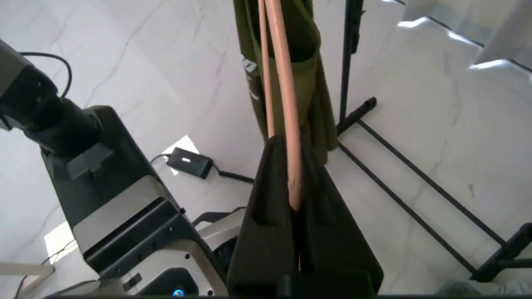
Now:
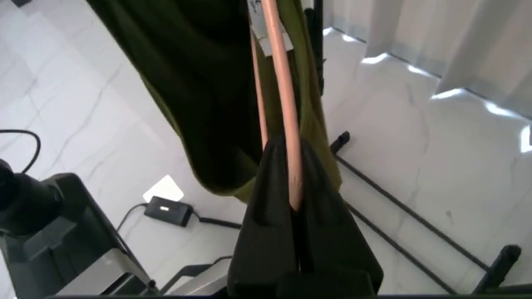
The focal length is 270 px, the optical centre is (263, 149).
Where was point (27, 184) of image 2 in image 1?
[70, 110]
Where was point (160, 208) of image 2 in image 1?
[181, 159]
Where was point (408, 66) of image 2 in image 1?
[448, 32]
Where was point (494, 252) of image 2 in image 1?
[513, 227]
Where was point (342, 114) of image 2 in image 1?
[370, 79]
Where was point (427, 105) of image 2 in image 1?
[464, 75]
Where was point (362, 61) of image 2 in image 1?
[398, 25]
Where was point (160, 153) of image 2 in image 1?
[184, 107]
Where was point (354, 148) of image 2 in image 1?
[380, 114]
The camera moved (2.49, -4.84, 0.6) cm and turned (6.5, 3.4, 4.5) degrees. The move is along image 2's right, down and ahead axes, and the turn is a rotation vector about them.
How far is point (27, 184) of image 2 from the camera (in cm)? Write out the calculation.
Same point in image 1: (70, 110)
Lens distortion: too large to triangulate
Estimated depth ~ 41.6 cm
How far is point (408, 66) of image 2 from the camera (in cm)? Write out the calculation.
Same point in image 1: (448, 32)
Lens distortion: small
Corrected for the turn = (448, 32) rotated by (-6.5, -3.4, -4.5) degrees = (411, 58)
Disparity in y = 58 - 66 = -8 px, too small to triangulate
Estimated depth ~ 139.0 cm
